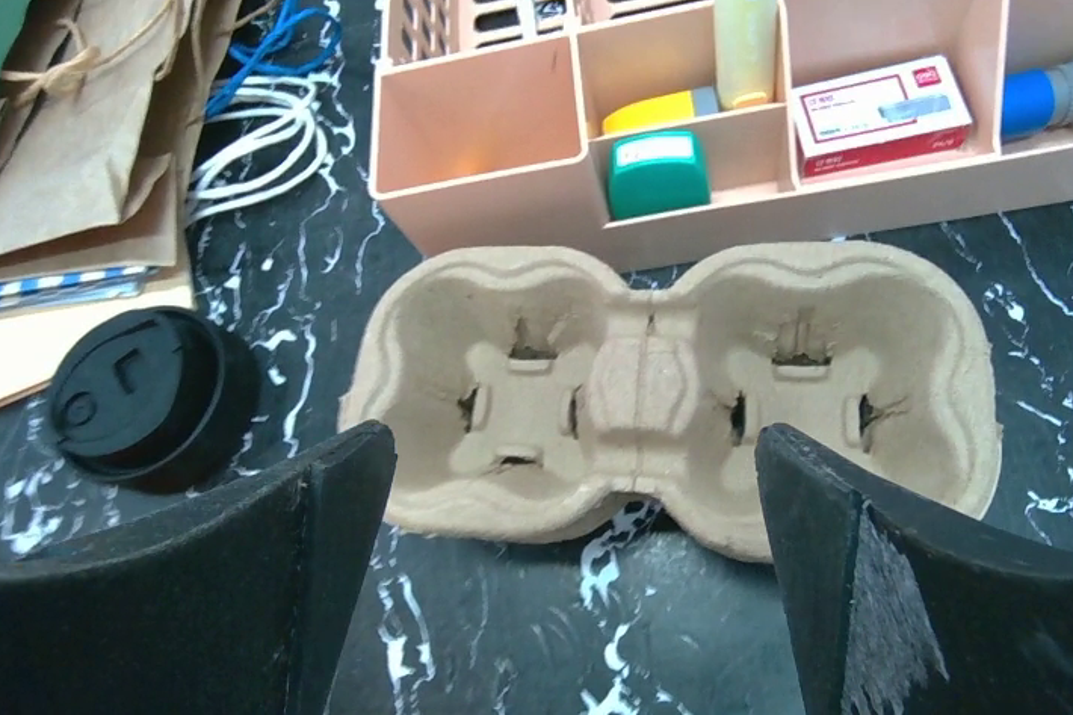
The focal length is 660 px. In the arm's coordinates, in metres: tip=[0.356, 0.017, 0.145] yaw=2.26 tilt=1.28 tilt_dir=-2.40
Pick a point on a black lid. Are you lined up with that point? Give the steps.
Black lid: at (156, 383)
Where the gripper would land if lowered vertically: (616, 492)
Gap right in the picture: about -0.213 m
Gap up in the picture: about 0.065 m
Picture right, in the arm's axes = (cos(yaw), sin(yaw)) = (cos(2.26), sin(2.26)) = (-0.636, 0.772)
Picture up, in the arm's axes = (-sin(yaw), cos(yaw)) = (-0.772, -0.636)
Move = gap right * picture right + gap up * picture up = -0.213 * (-0.636, 0.772) + 0.065 * (-0.772, -0.636) = (0.085, -0.206) m
New position = tip + move = (0.356, 0.017) + (0.085, -0.206) = (0.441, -0.189) m
Length of the move = sqrt(0.085^2 + (-0.206)^2) = 0.223 m
Lined up (within 0.02 m)? 0.223 >= 0.02, so no
